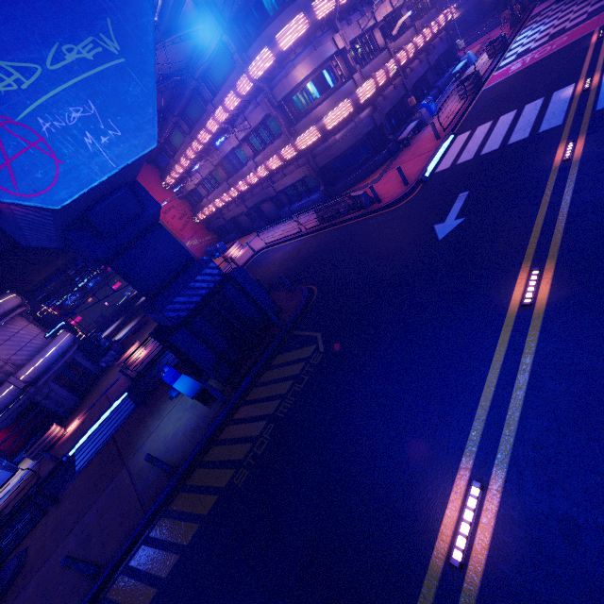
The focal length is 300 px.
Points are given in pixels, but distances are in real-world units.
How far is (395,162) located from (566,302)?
15.9 metres

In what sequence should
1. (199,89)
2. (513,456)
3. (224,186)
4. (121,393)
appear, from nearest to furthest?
(513,456)
(121,393)
(199,89)
(224,186)

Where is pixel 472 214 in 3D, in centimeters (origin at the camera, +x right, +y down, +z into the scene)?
(585, -300, 1037)

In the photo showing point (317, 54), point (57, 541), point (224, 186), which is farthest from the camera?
point (224, 186)

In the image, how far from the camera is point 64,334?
25.0 metres

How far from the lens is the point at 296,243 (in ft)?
66.5

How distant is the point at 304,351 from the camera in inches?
415

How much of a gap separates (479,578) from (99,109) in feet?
39.5

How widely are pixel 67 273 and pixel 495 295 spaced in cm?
3985

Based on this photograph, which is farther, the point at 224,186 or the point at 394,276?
the point at 224,186

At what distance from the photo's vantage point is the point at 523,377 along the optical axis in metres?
5.60

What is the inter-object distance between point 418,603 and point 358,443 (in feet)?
8.86

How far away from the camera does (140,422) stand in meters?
14.2

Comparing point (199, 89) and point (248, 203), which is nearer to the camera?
point (199, 89)

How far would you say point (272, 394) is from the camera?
989 cm

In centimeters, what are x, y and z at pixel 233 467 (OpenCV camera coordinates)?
(-193, 466, 850)

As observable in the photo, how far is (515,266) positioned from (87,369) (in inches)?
1226

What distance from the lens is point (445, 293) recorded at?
8406mm

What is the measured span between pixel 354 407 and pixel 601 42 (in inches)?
807

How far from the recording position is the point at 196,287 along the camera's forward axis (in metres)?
12.0

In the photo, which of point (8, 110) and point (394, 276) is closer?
point (8, 110)

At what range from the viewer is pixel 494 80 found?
781 inches

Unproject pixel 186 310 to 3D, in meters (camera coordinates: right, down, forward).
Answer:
(-4.49, 0.35, 11.73)
